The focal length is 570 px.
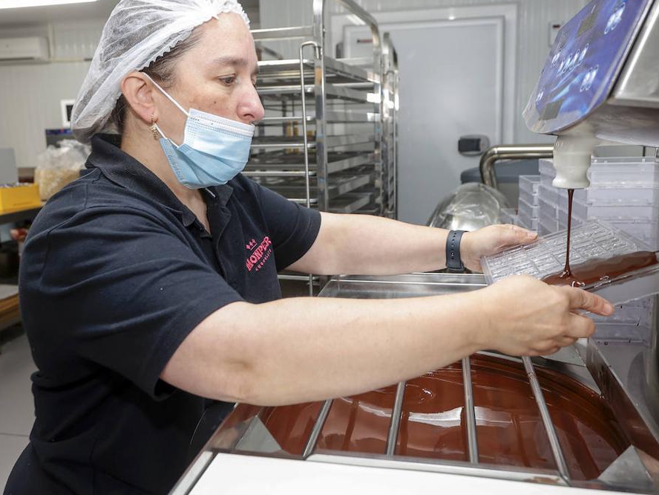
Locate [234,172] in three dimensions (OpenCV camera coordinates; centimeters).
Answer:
(-19, -15, 111)

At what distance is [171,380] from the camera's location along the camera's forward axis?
702 millimetres

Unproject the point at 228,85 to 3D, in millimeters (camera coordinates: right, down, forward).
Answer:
(-181, -291, 1008)

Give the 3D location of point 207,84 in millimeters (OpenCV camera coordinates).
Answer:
(-216, -287, 988)

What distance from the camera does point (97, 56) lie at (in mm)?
1059

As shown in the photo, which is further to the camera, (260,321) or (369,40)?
(369,40)

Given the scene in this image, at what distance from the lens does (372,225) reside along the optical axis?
1361 millimetres

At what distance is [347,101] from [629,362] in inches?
97.2

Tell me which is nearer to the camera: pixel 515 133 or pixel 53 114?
pixel 515 133

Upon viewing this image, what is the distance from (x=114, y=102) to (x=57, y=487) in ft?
2.21

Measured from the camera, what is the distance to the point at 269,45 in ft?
17.0

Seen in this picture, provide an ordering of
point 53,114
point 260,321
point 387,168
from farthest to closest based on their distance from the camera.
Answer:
1. point 53,114
2. point 387,168
3. point 260,321

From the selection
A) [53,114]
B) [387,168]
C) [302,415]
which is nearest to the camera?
[302,415]

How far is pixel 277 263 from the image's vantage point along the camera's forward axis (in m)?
1.41

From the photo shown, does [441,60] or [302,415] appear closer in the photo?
[302,415]

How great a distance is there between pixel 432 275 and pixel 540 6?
3938mm

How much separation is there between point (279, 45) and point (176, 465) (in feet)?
15.0

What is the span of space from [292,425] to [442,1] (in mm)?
4514

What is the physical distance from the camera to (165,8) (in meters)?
0.99

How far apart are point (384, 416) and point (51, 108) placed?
782cm

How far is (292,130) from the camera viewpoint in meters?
3.39

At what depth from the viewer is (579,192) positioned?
130cm

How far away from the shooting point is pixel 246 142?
110 cm
